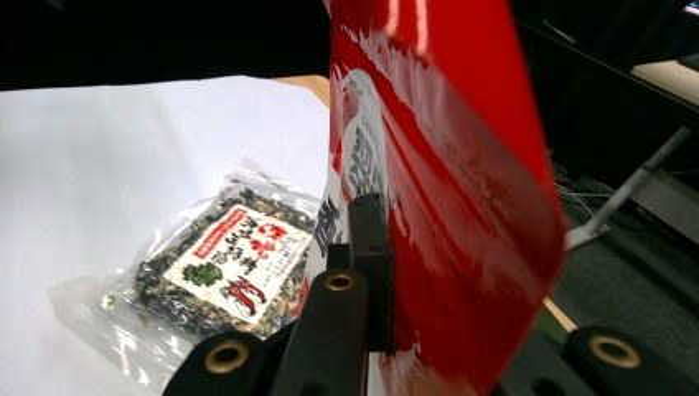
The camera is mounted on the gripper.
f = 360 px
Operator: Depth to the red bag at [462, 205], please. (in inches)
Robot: The red bag at [462, 205] has a depth from the camera of 2.1 in.
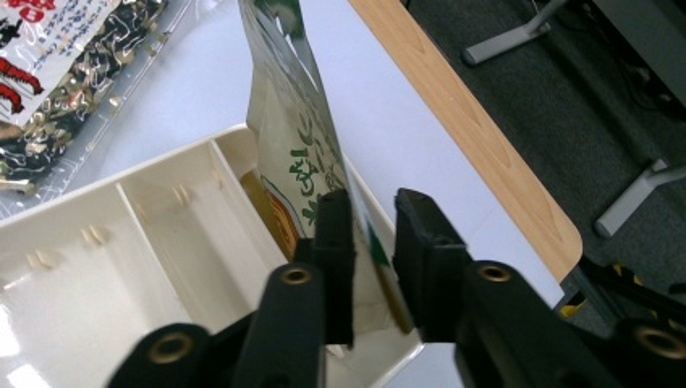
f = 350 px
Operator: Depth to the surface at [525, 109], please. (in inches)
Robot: The surface at [525, 109] has a depth from the camera of 52.1 in.
